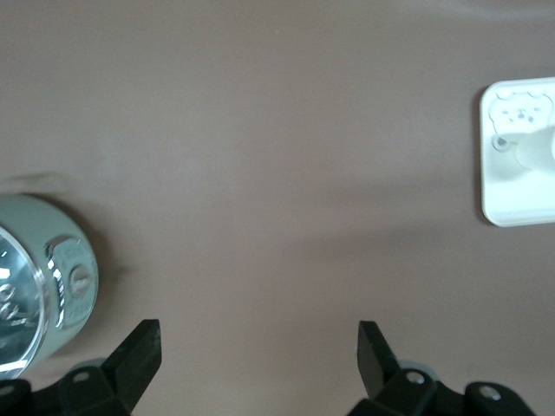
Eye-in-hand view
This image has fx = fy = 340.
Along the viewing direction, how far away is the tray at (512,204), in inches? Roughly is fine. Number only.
21
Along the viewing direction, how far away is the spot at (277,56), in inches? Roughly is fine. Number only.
20
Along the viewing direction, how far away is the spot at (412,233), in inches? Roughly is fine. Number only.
21
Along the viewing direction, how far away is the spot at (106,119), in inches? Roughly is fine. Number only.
20
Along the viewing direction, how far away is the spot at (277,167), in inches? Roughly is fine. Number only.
20
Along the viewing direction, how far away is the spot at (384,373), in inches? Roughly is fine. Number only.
4
